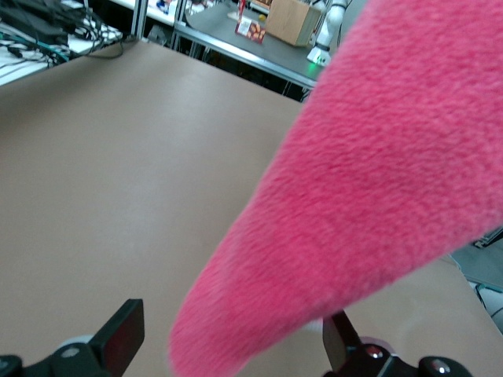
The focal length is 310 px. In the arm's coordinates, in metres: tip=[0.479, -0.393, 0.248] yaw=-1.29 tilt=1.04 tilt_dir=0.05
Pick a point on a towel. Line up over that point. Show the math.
Towel: at (381, 181)
Going straight down, the gripper lands at: (234, 306)
Offset right in the image ≈ 0.022 m
Offset up in the image ≈ -0.005 m, after correcting for the viewing angle (in raw pixels, the point is above the landing spot)
Image right, in the arm's axes = (cos(yaw), sin(yaw)) = (cos(-1.29), sin(-1.29)) = (0.277, -0.961)
Image up, in the arm's axes = (-sin(yaw), cos(yaw)) = (0.961, 0.277)
Move = offset right × image right + offset up × image up = 0.022 × (0.277, -0.961) + (-0.005) × (0.961, 0.277) = (0.001, -0.023) m
Goal = tip + move = (0.479, -0.393) + (0.001, -0.023) = (0.480, -0.416) m
Distance to move = √(0.001² + (-0.023)²) = 0.023 m
Lined up before moving (within 0.02 m)? 0.023 ≥ 0.02, so no
